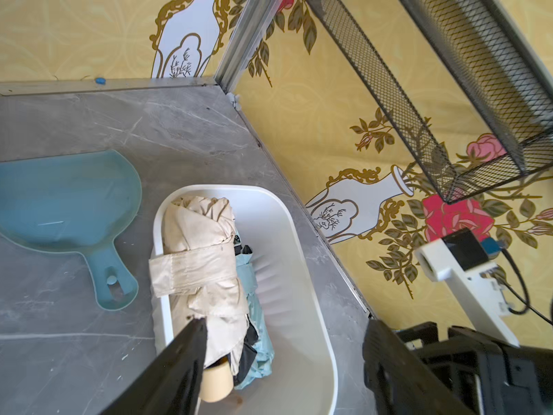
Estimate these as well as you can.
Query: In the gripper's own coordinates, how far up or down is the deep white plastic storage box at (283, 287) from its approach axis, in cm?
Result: In the gripper's own frame, the vertical correction needed to align with the deep white plastic storage box at (283, 287) is 15.1 cm down.
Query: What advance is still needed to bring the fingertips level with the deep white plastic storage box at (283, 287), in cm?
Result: Around 16.8 cm forward.
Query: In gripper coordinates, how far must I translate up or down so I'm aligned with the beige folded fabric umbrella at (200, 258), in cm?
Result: In the gripper's own frame, the vertical correction needed to align with the beige folded fabric umbrella at (200, 258) is 4.2 cm down.
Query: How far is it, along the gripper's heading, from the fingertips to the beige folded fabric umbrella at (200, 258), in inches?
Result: It's 3.7 in.
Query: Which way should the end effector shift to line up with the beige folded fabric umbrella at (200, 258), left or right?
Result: It's left for the beige folded fabric umbrella at (200, 258).
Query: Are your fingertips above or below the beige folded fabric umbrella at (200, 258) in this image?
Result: The fingertips appear below the beige folded fabric umbrella at (200, 258) in the image.
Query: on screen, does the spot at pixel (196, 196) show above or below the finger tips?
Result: In the photo, the spot at pixel (196, 196) is above the finger tips.
